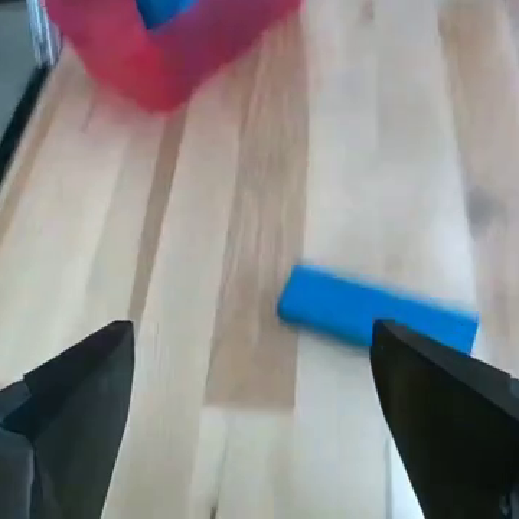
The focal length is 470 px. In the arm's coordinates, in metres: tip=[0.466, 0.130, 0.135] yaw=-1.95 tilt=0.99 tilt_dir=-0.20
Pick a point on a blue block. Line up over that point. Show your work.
Blue block: pixel (335, 304)
Where the gripper would land: (301, 459)
Offset right in the picture ≈ 0.026 m
Offset up in the picture ≈ 0.067 m
Picture right, in the arm's axes = (cos(yaw), sin(yaw)) = (cos(-1.95), sin(-1.95)) = (-0.370, -0.929)
Picture up, in the arm's axes = (-sin(yaw), cos(yaw)) = (0.929, -0.370)
Move = offset right × picture right + offset up × picture up = 0.026 × (-0.370, -0.929) + 0.067 × (0.929, -0.370) = (0.053, -0.049) m
Goal = tip + move = (0.466, 0.130) + (0.053, -0.049) = (0.519, 0.081) m
Distance to move = √(0.053² + (-0.049)²) = 0.072 m
Lined up before moving (within 0.02 m)? 0.072 ≥ 0.02, so no
